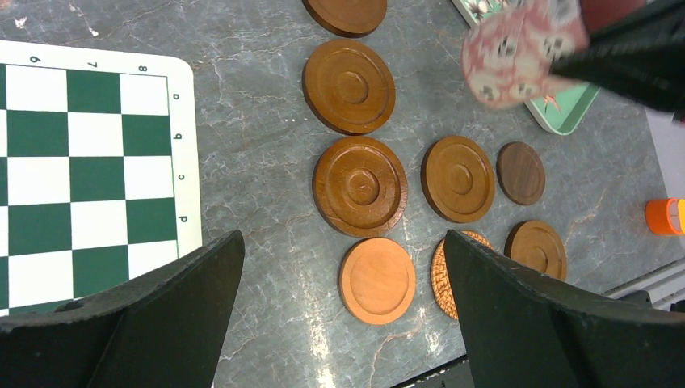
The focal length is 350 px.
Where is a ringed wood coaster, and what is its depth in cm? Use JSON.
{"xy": [348, 84], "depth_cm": 38.9}
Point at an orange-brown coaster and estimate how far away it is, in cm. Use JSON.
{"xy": [360, 178], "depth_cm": 37.7}
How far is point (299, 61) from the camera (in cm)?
37.5
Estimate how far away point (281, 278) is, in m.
0.333
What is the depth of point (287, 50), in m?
0.371
